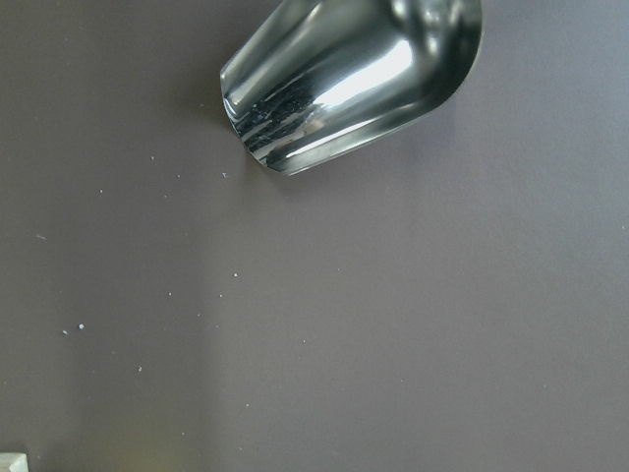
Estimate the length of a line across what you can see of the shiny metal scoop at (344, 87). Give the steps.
True size ~ 13.1 cm
Endpoints: (220, 87), (458, 87)
Apparent size = 458 - 220 = 238 px
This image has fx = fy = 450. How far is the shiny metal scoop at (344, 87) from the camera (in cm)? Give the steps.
Distance from the camera = focal length * true size / apparent size = 450 * 13.1 / 238 = 24.8 cm
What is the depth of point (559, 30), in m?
0.276
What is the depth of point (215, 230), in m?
0.283
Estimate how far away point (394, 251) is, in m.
0.289
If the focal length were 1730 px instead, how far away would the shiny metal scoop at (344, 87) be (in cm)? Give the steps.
Distance from the camera = focal length * true size / apparent size = 1730 * 13.1 / 238 = 95.2 cm
